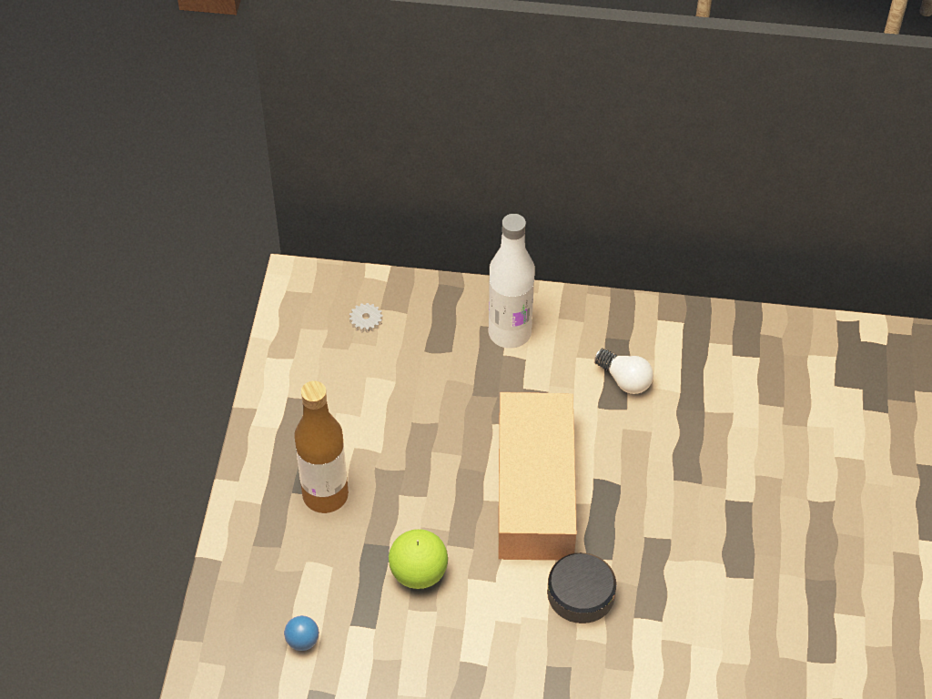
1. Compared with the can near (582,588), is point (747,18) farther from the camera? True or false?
True
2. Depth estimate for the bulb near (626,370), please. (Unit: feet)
7.8 feet
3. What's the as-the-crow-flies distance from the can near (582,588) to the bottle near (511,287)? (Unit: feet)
1.4 feet
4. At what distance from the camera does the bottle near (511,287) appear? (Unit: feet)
7.7 feet
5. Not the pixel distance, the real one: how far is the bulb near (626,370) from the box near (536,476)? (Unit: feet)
0.7 feet
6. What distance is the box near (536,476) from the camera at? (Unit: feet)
7.4 feet
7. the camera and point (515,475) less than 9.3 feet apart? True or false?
True
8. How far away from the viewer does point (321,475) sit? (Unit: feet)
7.3 feet
